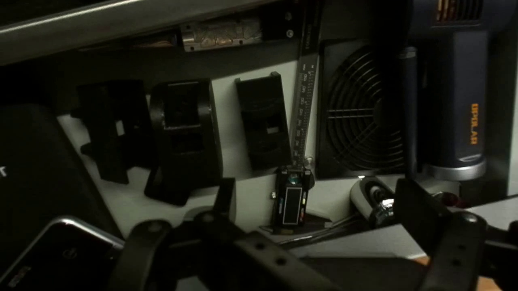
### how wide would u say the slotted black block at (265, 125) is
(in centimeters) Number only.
3.5

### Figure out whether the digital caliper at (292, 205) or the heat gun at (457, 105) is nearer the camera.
heat gun

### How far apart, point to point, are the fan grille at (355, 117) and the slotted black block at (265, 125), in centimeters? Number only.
8.8

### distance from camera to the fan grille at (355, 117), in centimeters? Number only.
26.7

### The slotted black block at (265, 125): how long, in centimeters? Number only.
7.4

